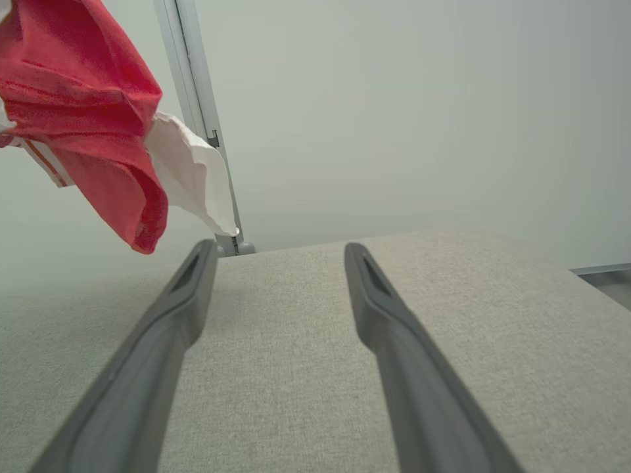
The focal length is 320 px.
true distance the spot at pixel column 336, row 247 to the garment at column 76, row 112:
33.7 centimetres
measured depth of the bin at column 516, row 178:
not in frame
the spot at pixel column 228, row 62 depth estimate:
57.1 centimetres
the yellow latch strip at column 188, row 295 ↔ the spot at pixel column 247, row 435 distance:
yellow latch strip not visible
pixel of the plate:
plate not found
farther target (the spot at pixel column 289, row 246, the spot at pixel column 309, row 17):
the spot at pixel column 289, row 246
